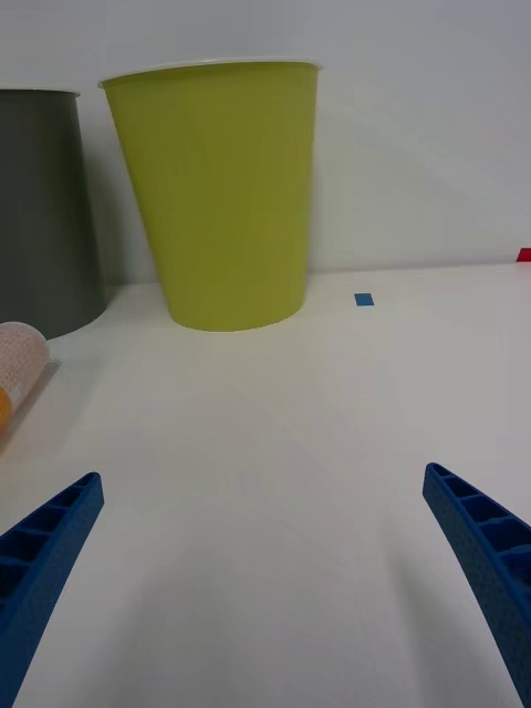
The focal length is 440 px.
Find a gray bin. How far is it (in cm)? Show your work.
Position in the image: (42, 211)
Endpoints: (53, 91), (53, 336)
Size in pixels = 336 − 91 = 245 px
Physical size ≈ 23.0 cm
Depth = focal length × physical size ÷ size in pixels = 440 × 23.0 ÷ 245 = 41.3 cm
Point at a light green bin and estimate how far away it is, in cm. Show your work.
Position in the image: (221, 194)
Endpoints: (208, 62), (214, 331)
Size in pixels = √((214 − 208)² + (331 − 62)²) = 269 px
Physical size ≈ 23.0 cm
Depth = focal length × physical size ÷ size in pixels = 440 × 23.0 ÷ 269 = 37.6 cm
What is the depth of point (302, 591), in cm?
19.7
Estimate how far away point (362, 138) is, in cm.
50.8
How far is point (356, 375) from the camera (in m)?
0.354
